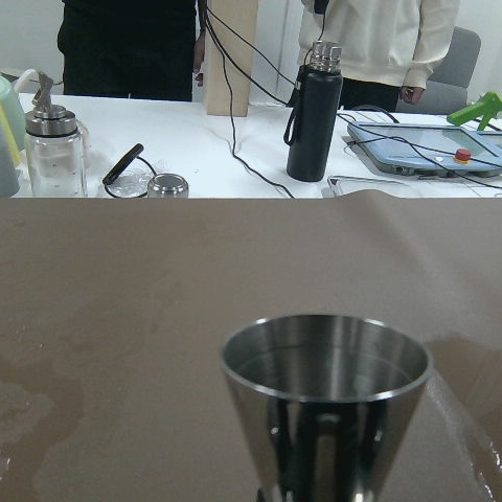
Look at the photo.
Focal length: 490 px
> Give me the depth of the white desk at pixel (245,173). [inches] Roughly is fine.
Approximately 34in.
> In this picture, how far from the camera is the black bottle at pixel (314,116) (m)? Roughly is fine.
That's 0.80m.
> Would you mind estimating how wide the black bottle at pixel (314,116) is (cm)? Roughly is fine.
Close to 7cm.
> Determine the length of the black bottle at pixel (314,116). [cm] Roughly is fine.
I'd put the black bottle at pixel (314,116) at 23cm.
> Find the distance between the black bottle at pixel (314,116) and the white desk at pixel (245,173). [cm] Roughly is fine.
Around 16cm.
